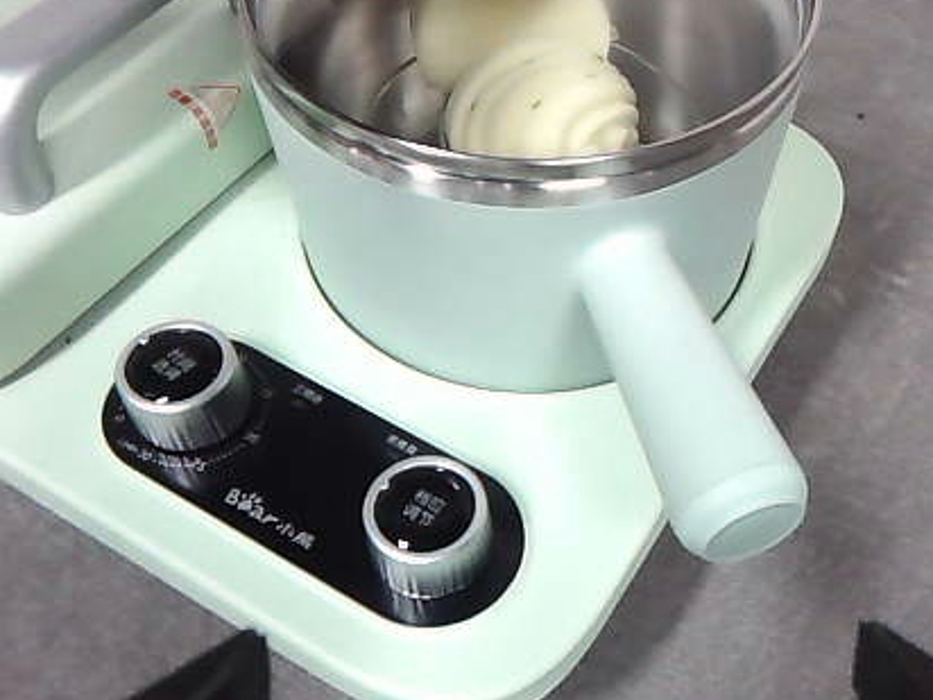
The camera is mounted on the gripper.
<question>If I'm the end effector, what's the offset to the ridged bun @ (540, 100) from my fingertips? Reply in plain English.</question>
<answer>In gripper coordinates, the offset from the fingertips to the ridged bun @ (540, 100) is 0.3 inches left, 2.0 inches up and 7.8 inches forward.</answer>
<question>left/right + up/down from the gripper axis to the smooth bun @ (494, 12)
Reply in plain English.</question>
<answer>The lateral and vertical move bringing the gripper in line with the smooth bun @ (494, 12) is 0.8 inches left and 2.9 inches up.</answer>
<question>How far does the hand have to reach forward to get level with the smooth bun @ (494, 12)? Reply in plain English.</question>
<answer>For the fingertips to be even with the smooth bun @ (494, 12), the arm must advance 9.1 inches.</answer>
